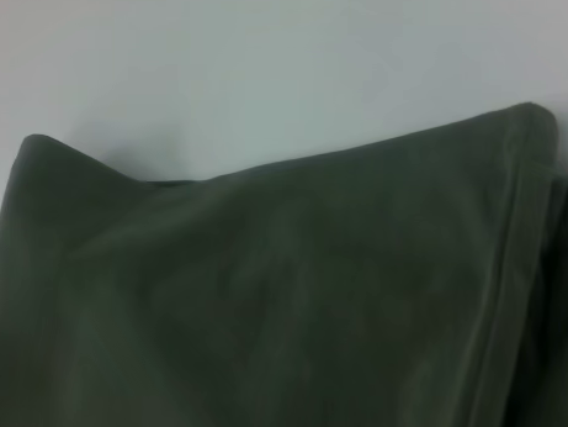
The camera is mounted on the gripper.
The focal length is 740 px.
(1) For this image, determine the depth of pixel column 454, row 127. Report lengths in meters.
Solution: ~0.25 m.
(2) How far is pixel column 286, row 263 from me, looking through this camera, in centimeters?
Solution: ~24 cm.
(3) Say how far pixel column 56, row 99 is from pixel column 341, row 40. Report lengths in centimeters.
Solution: ~18 cm.
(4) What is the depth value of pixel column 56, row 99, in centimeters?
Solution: ~41 cm.
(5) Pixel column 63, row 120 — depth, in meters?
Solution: ~0.40 m.
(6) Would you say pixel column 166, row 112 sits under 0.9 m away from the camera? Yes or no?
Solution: Yes.
